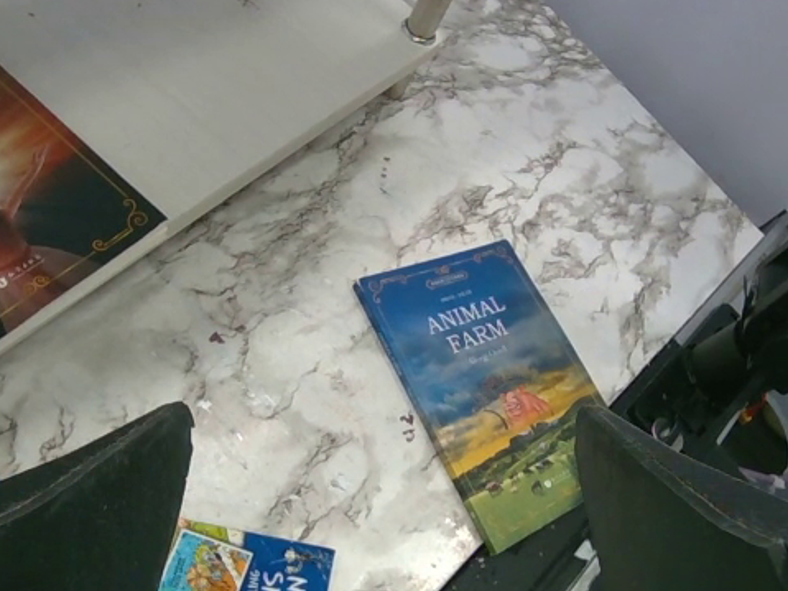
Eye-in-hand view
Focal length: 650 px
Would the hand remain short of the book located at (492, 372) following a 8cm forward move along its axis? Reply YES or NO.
YES
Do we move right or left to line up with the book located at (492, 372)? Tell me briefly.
Confirmed: right.
